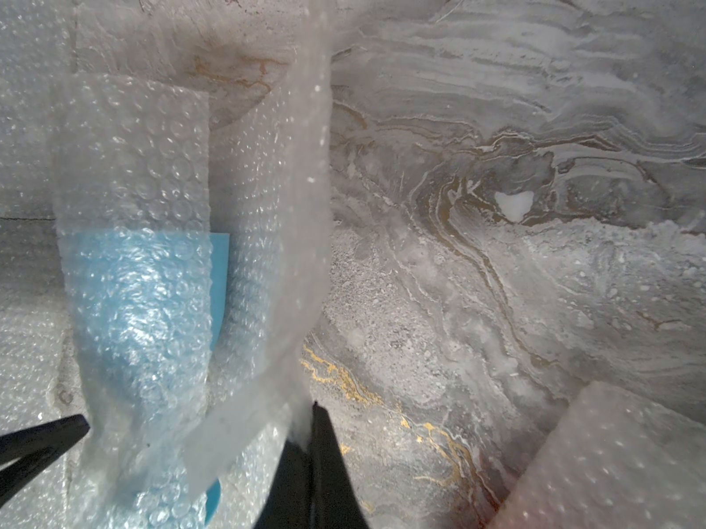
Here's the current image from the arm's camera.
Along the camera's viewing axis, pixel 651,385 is 19.3cm out.
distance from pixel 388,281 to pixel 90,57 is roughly 28.4cm
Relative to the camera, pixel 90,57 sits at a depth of 21.2cm.
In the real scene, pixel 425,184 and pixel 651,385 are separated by 16.9cm, point to point.
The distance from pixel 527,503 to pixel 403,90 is 24.7cm.
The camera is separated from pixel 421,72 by 19.7cm.
